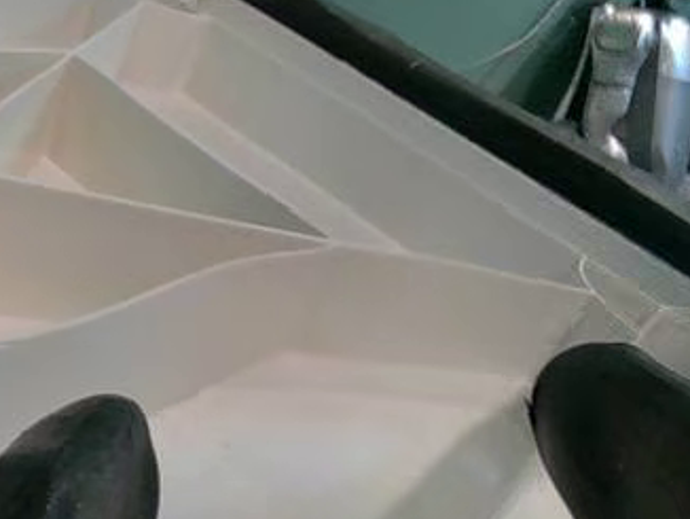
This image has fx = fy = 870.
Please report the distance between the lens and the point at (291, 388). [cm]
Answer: around 20.0 centimetres
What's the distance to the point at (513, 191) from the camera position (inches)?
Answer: around 11.7 inches
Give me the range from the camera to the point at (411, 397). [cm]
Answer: around 21.9 centimetres
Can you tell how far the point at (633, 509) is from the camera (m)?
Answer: around 0.085 metres
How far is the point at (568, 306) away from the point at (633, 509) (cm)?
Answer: around 15.4 centimetres
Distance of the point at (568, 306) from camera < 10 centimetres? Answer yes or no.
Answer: no
